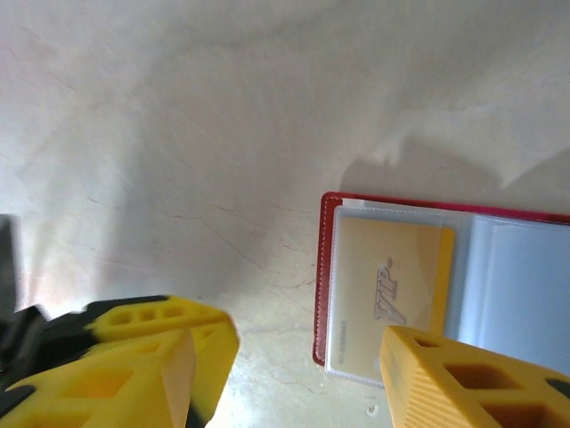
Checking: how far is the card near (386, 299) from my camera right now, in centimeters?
17.8 centimeters.

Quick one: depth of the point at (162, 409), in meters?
0.072 meters.

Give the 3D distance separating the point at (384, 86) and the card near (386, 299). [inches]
4.3 inches.

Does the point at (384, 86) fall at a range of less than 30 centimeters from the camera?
Yes.

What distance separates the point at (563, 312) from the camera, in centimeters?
14.1 centimeters.

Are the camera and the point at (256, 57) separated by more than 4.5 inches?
Yes.

